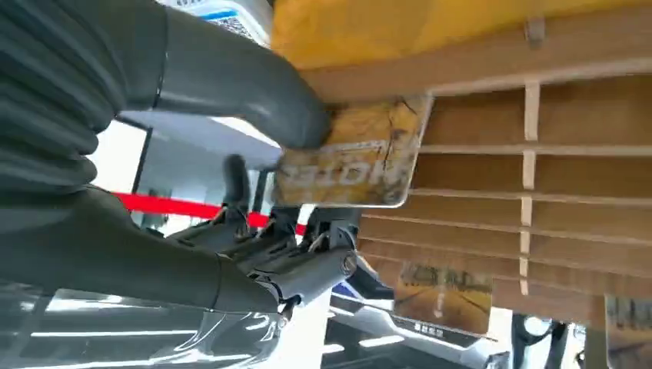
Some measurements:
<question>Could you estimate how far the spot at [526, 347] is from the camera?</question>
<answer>Approximately 1.623 m.</answer>
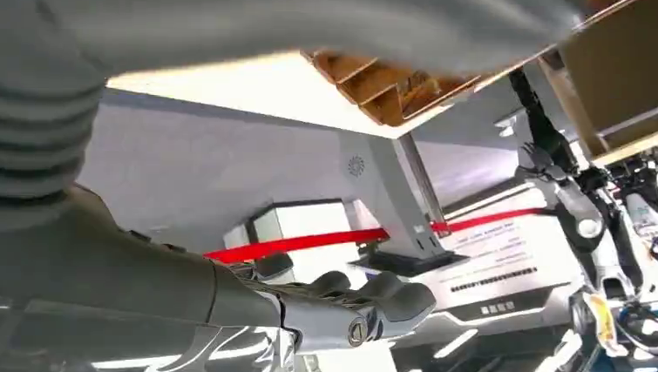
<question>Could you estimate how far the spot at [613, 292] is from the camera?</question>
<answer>Approximately 1.620 m.</answer>
